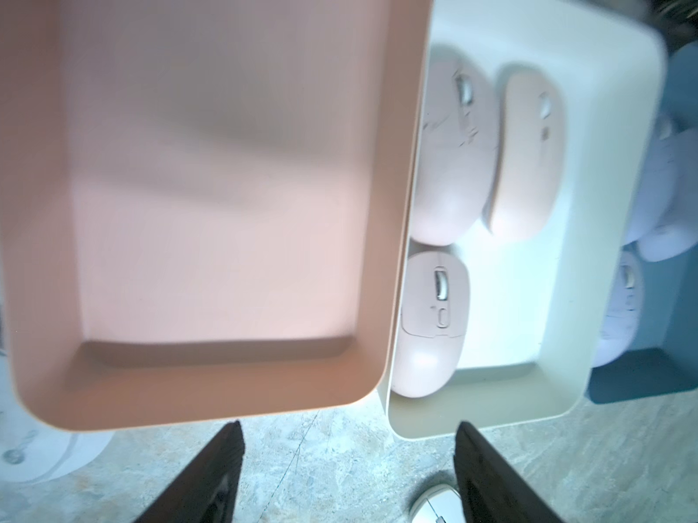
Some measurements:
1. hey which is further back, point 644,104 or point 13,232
point 644,104
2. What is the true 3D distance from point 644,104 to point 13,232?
approximately 38.9 cm
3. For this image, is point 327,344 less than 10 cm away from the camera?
no
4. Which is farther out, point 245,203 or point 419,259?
point 419,259
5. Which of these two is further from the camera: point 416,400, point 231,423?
point 416,400
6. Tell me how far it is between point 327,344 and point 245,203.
approximately 11.0 cm
